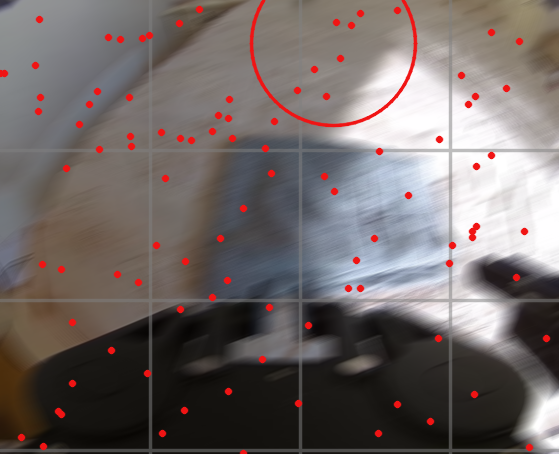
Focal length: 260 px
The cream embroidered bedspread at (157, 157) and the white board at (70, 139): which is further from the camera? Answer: The white board.
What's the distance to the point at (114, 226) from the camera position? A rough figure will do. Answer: 33 centimeters.
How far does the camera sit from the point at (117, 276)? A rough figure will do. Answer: 30 centimeters.
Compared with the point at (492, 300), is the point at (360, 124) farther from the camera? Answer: Yes.
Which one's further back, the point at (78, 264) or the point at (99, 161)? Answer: The point at (99, 161).
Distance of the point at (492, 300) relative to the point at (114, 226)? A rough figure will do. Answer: 56 centimeters.
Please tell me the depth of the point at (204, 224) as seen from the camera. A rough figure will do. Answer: 33 centimeters.
